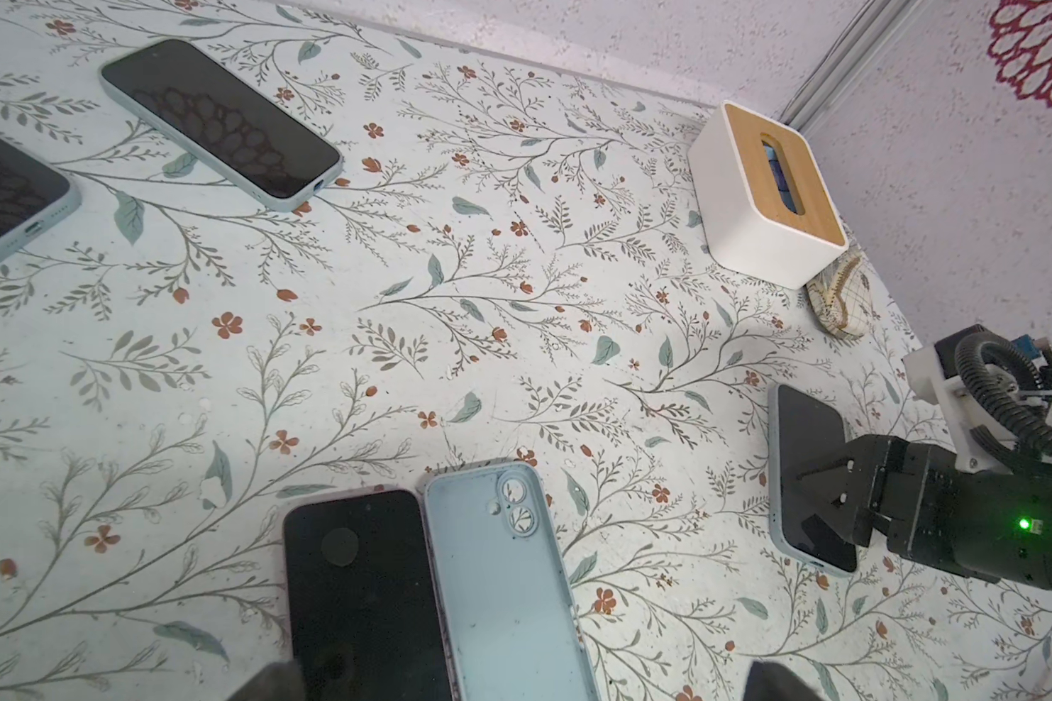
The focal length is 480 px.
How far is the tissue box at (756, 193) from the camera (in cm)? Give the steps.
True size ≈ 20.1 cm
Edge pixels: (720, 105), (796, 288)
Size in the image = sqrt((796 - 720)^2 + (288 - 105)^2) = 198 px
Depth = focal length * true size / size in the image = 480 * 20.1 / 198 = 48.7 cm
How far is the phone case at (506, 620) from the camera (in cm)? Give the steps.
True size ≈ 7.3 cm
Edge pixels: (448, 633), (572, 607)
Size in the image = sqrt((572 - 448)^2 + (633 - 607)^2) = 127 px
Depth = focal length * true size / size in the image = 480 * 7.3 / 127 = 27.6 cm
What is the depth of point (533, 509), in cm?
30.4
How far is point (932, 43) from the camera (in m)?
0.597
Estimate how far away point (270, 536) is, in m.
0.250
